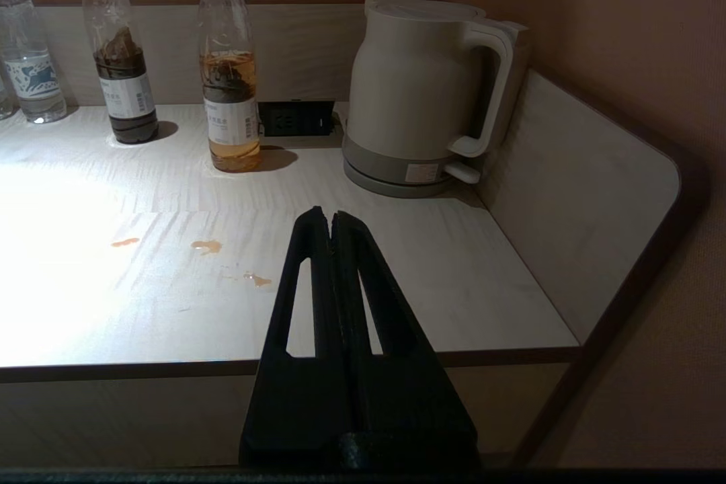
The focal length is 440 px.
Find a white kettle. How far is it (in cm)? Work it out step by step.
Pixel: (418, 62)
Opposite edges: (351, 84), (509, 116)
Span in pixels = √((509 − 351)² + (116 − 84)²) = 161 px
Real span ≈ 16.5 cm
Distance = focal length × real span ÷ span in pixels = 440 × 16.5 ÷ 161 = 45.1 cm
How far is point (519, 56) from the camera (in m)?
0.368
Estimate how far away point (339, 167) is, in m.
0.546
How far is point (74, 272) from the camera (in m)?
0.395
